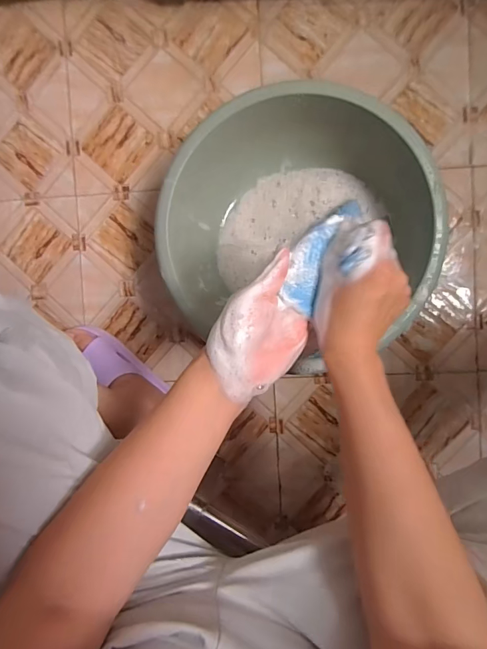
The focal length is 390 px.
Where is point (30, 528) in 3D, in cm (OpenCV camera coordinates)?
(-15.8, 15.2, 29.3)

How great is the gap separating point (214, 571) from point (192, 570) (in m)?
0.02

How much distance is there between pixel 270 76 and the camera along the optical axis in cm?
58.7

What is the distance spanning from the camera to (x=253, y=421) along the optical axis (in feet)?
2.01

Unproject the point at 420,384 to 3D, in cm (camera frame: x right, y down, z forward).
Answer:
(26.4, 9.0, 59.0)

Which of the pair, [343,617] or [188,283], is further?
[188,283]

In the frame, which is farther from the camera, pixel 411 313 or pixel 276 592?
pixel 411 313

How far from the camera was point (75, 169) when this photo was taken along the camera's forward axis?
2.030 ft

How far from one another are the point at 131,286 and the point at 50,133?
10.61 inches

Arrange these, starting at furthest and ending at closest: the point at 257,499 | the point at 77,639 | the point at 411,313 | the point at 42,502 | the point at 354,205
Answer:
the point at 257,499
the point at 354,205
the point at 411,313
the point at 42,502
the point at 77,639

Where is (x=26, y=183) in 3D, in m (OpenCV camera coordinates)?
(-0.343, -0.224, 0.626)

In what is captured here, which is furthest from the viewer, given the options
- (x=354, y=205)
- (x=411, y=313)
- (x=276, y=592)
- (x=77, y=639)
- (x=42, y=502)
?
(x=354, y=205)

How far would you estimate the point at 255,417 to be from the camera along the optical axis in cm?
61.2

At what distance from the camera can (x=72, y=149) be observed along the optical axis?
2.022 ft

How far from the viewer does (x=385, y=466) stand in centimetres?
30.7

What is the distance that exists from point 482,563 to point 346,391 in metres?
0.15

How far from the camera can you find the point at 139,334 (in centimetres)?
62.7

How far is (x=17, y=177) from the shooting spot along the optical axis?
62.5cm

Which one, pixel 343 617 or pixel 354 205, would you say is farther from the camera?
pixel 354 205

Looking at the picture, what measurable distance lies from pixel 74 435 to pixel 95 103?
0.53m

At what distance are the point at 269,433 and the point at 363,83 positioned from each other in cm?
53.7

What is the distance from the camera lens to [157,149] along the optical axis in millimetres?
609

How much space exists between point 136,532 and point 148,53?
2.111 feet
